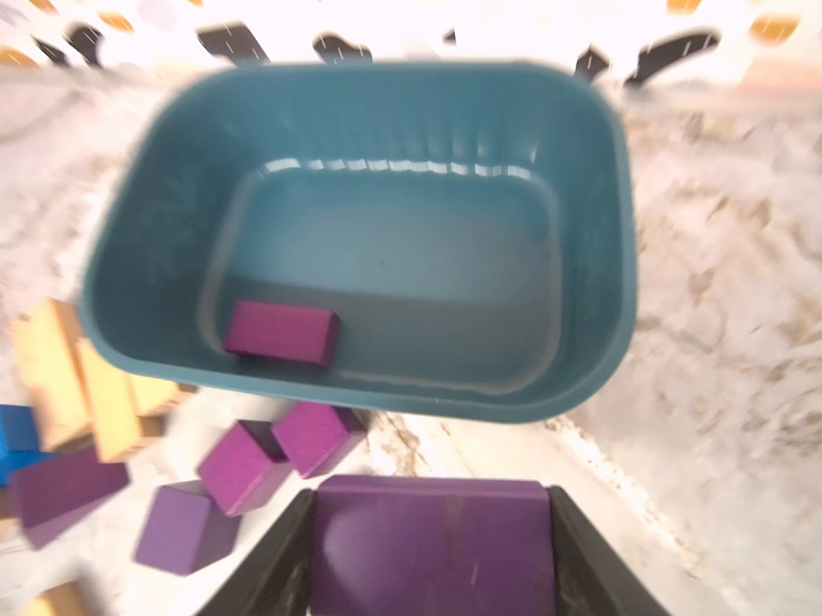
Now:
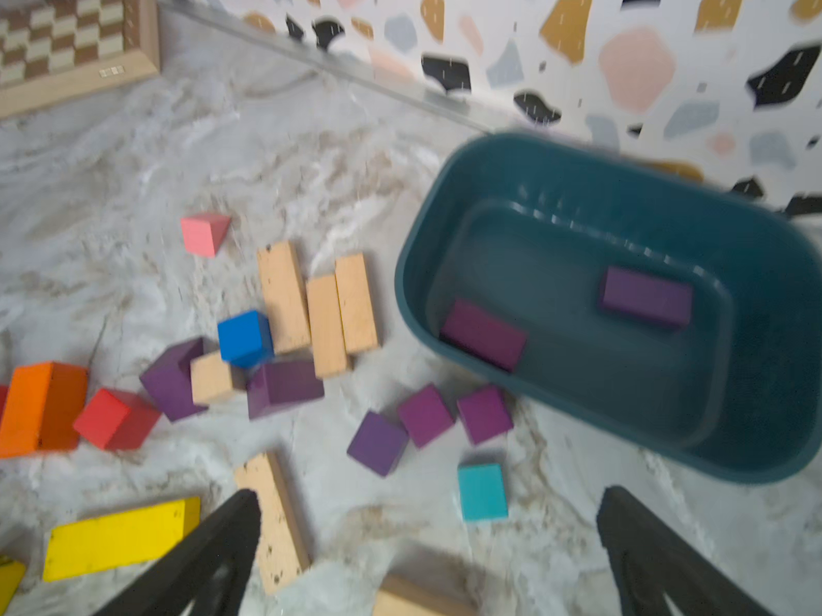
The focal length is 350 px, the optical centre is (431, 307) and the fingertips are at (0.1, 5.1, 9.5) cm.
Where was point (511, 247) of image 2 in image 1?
[305, 213]
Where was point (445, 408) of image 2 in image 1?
[259, 446]
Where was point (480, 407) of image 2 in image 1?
[299, 430]
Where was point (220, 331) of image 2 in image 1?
out of view
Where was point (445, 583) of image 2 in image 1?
out of view
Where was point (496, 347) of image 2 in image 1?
[297, 346]
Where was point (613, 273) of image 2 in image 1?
[426, 204]
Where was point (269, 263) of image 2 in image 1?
[29, 336]
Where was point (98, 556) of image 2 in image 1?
out of view
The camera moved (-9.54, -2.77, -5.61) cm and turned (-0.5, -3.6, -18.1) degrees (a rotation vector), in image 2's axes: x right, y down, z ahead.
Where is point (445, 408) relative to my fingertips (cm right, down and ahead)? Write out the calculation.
Match in image 1: (259, 446)
Lens distortion: small
Without the rotation = (259, 446) rotated by (0.5, 3.6, 18.1) degrees = (253, 383)
Disparity in x = 253 − 445 = -192 px
Pixels from centre = 253 − 431 = -178 px
Depth = (focal length × move right − pixels from centre × move ahead) ÷ disparity = (350 × (-9.54) − (-178) × (-5.61)) ÷ (-192) = (-3339 − 998.58) ÷ (-192) = -4337.58 ÷ (-192) = 22.6 cm
Right of the camera ≈ 0.9 cm
Down from the camera ≈ 6.1 cm
Offset = (right, down, depth) − fingertips = (0.9, 6.1, 22.6) − (0.1, 5.1, 9.5) = (0.8, 1.0, 13.1) cm
Is that point where the fingertips would close? no
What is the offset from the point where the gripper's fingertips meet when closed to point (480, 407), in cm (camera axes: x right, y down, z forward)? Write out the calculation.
Match in image 1: (299, 430)
Lens distortion: small
Without the rotation = (299, 430) rotated by (0.5, 3.6, 18.1) degrees = (293, 381)
Disparity in x = 293 − 480 = -187 px
Pixels from centre = 293 − 431 = -138 px
Depth = (focal length × move right − pixels from centre × move ahead) ÷ disparity = (350 × (-9.54) − (-138) × (-5.61)) ÷ (-187) = (-3339 − 774.18) ÷ (-187) = -4113.18 ÷ (-187) = 22.0 cm
Right of the camera ≈ 3.1 cm
Down from the camera ≈ 5.9 cm
Offset = (right, down, depth) − fingertips = (3.1, 5.9, 22.0) − (0.1, 5.1, 9.5) = (3.0, 0.8, 12.5) cm
Is that point where the fingertips would close? no
